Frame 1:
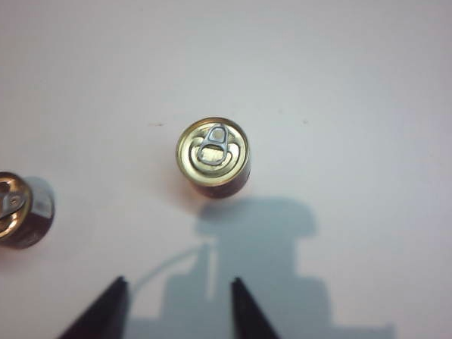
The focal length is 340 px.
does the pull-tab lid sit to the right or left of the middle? left
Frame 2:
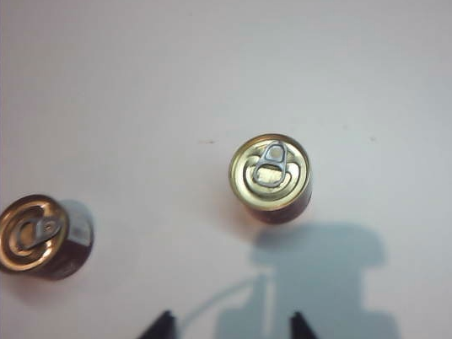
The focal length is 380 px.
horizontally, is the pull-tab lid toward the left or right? left
